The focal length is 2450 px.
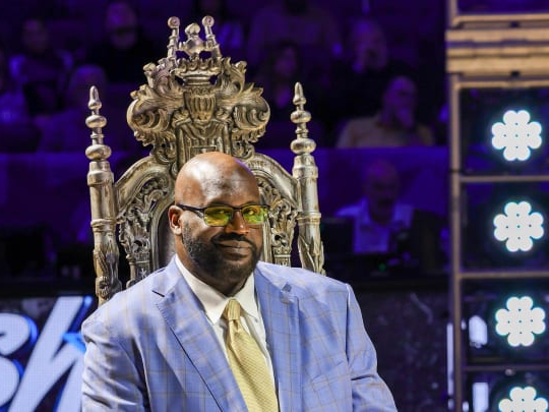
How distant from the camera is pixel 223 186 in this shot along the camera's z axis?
5679 mm

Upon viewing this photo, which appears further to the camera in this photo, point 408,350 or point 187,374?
point 408,350

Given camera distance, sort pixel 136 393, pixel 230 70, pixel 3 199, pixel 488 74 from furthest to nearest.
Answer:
pixel 3 199, pixel 488 74, pixel 230 70, pixel 136 393

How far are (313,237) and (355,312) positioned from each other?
116cm

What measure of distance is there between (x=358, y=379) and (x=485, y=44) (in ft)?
11.9

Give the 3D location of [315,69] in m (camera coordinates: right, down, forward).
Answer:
(0.24, -0.79, 14.29)

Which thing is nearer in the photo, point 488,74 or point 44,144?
point 488,74

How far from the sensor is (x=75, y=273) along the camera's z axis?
35.2 feet

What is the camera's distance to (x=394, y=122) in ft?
44.2

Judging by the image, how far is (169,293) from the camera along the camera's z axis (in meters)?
5.77

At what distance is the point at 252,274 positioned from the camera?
593 cm

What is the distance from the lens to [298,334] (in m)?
5.82

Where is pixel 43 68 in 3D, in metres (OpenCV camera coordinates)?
(-1.36, -0.81, 14.40)

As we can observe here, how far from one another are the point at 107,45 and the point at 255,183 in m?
8.58

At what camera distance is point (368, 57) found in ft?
46.2

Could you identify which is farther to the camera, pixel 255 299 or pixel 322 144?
pixel 322 144

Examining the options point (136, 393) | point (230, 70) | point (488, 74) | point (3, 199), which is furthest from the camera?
point (3, 199)

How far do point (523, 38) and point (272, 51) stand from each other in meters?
4.58

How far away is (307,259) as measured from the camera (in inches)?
283

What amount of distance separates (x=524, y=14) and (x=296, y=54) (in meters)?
4.43

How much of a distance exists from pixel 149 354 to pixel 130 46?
873 cm

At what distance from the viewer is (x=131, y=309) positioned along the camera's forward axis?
18.6ft

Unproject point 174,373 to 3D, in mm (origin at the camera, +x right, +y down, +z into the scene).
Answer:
(-227, 381, 5565)
